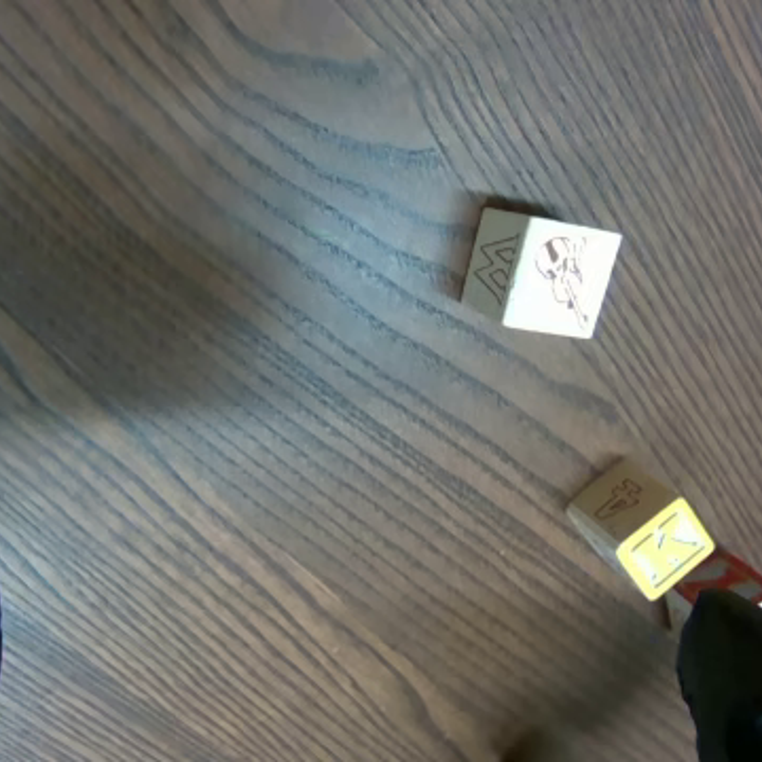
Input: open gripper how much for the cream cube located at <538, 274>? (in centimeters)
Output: 3.9 cm
